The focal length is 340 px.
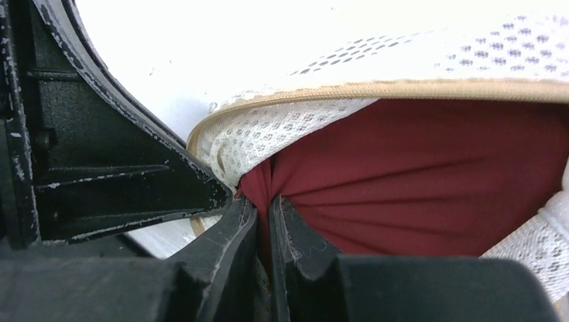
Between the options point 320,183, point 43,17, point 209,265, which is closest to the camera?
point 209,265

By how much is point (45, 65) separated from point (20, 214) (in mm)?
51

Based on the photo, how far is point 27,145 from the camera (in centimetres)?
10.4

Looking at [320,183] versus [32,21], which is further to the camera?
[320,183]

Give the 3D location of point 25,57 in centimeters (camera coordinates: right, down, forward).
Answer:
(-8.2, -3.3, 10.1)

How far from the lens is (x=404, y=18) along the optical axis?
246 millimetres

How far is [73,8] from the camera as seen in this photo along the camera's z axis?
129 millimetres

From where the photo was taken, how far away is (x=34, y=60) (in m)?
0.10

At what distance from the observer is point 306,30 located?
25.3 centimetres

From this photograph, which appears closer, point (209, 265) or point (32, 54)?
point (209, 265)

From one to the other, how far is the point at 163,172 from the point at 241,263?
0.223 ft

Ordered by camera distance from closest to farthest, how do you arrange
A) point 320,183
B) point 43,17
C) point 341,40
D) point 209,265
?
point 209,265 → point 43,17 → point 320,183 → point 341,40

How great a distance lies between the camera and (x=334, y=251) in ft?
0.28

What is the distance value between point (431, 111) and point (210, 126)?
0.11m

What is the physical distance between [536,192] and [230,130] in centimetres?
15.5

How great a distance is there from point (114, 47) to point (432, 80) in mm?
260

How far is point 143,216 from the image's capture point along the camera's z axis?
14.0 cm

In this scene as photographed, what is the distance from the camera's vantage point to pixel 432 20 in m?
0.24

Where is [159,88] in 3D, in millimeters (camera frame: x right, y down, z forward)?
(-98, -56, 257)

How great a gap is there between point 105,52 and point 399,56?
252 mm

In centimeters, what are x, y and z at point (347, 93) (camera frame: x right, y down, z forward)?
(2.0, -2.2, 11.0)

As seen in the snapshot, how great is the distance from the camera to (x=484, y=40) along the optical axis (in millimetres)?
108

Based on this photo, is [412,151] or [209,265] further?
[412,151]
